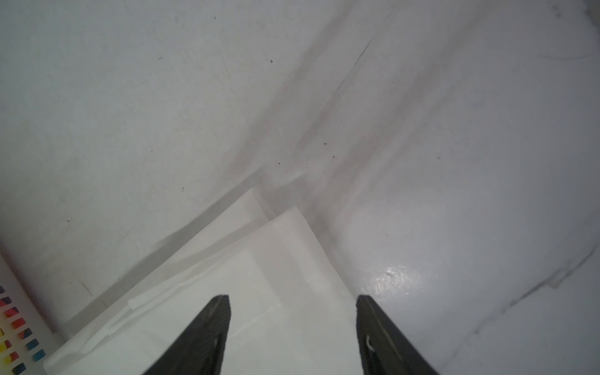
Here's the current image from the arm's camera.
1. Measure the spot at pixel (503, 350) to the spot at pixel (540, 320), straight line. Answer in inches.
1 inch
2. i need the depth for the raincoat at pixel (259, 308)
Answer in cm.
16 centimeters
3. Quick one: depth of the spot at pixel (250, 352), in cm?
16 centimeters
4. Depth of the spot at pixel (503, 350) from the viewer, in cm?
13 centimeters
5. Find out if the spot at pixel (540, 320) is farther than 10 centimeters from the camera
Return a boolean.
true
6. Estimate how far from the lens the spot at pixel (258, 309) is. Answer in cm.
16 centimeters
